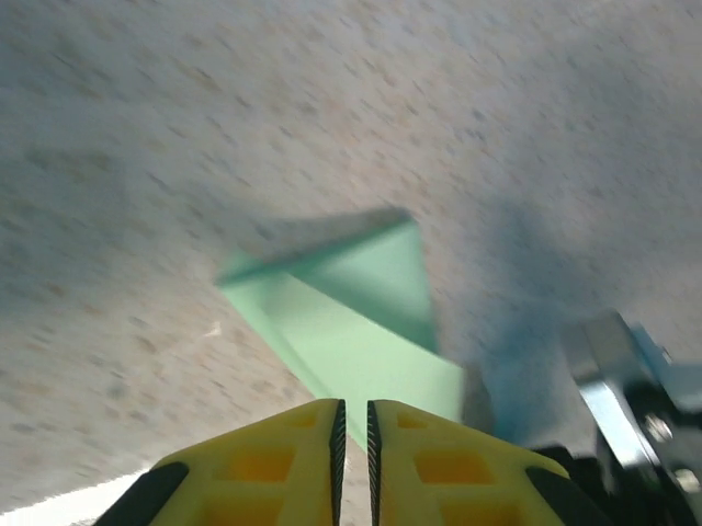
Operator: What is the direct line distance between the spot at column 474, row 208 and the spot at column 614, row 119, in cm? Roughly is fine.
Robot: Just about 13 cm.
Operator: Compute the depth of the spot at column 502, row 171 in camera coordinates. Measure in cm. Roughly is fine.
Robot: That's 20 cm.
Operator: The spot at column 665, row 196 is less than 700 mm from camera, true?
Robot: Yep
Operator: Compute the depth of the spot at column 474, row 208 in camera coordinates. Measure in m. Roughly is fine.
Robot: I'd say 0.19 m.
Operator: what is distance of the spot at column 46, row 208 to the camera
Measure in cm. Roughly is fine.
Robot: 11 cm, roughly.
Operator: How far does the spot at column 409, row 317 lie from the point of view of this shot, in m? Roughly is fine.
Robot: Estimated at 0.18 m.
